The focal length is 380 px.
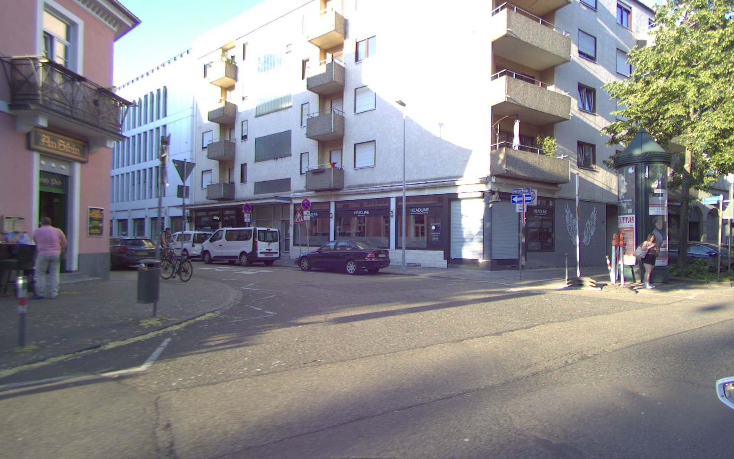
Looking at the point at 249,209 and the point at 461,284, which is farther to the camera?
the point at 249,209

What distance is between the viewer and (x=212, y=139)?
96.9 ft

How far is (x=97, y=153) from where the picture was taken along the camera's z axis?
38.8 ft

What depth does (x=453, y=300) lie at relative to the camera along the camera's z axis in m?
8.86

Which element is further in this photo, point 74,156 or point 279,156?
point 279,156

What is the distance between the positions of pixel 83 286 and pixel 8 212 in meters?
2.36

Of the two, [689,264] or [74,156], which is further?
[689,264]

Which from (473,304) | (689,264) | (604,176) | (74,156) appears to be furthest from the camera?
(604,176)

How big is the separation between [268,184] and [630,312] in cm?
2436

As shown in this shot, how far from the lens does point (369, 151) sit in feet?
67.7

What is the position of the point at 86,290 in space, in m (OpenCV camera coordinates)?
(-7.23, 1.43, 9.60)

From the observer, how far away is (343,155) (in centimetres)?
2162

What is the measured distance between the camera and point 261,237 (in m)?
21.2

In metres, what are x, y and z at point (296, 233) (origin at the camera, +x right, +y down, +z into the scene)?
(-4.01, 0.06, 20.49)

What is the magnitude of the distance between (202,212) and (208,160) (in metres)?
4.09

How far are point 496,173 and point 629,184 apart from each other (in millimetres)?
4996

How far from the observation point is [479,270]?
16080 millimetres

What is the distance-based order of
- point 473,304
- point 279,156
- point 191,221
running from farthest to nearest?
point 191,221
point 279,156
point 473,304

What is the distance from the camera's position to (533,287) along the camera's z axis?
11.3 m

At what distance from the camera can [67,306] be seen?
7575mm

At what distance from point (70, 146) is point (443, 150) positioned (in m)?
14.1

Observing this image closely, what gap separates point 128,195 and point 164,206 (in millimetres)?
7604

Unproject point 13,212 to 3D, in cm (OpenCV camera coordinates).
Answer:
(-875, -46, 924)
